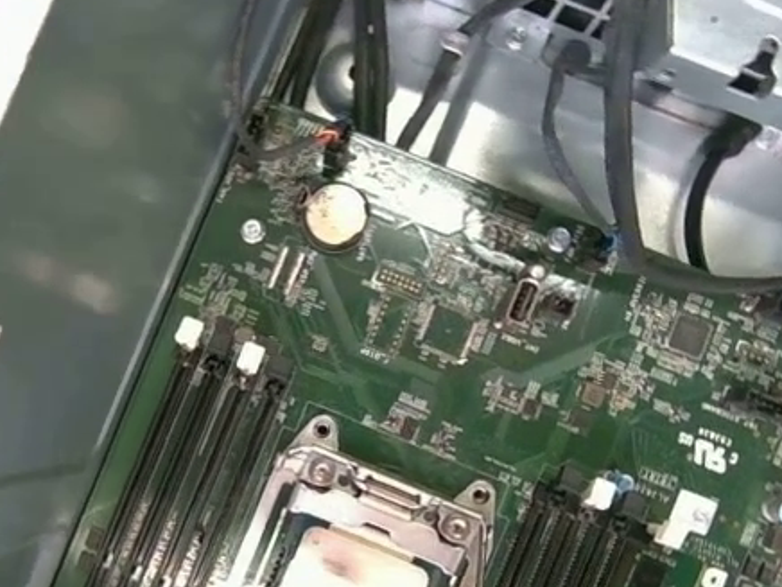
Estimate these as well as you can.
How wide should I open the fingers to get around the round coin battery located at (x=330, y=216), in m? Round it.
Around 0.02 metres.
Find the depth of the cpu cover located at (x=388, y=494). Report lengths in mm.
Around 227 millimetres.
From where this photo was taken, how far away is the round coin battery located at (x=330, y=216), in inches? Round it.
Around 9 inches.
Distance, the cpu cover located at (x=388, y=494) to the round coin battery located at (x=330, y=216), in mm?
Around 91 millimetres.
